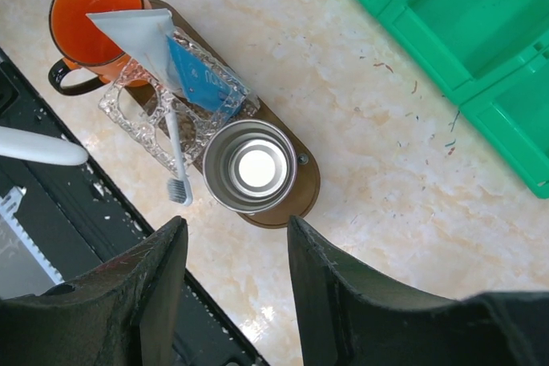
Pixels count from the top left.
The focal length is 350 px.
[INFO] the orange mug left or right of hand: left
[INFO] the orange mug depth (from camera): 33.9 cm
